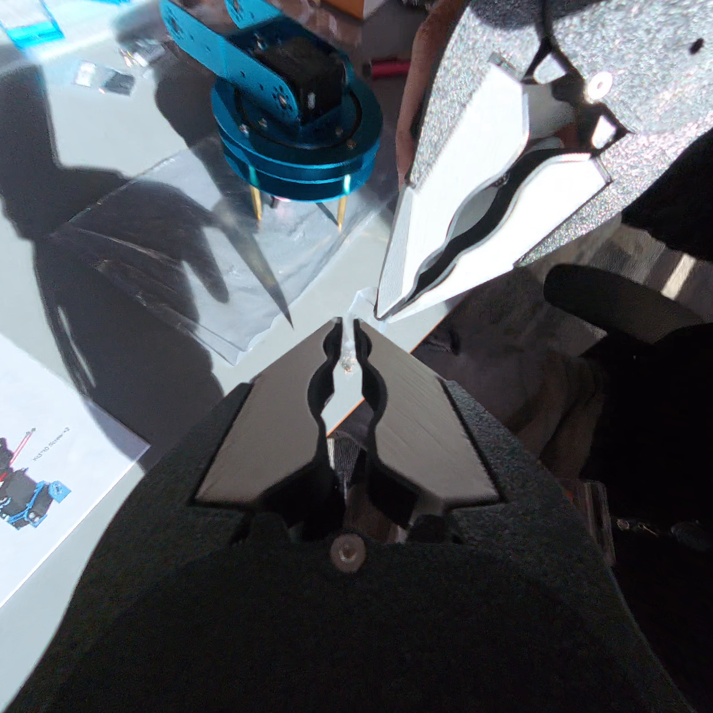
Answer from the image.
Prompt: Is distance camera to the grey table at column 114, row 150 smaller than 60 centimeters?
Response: yes

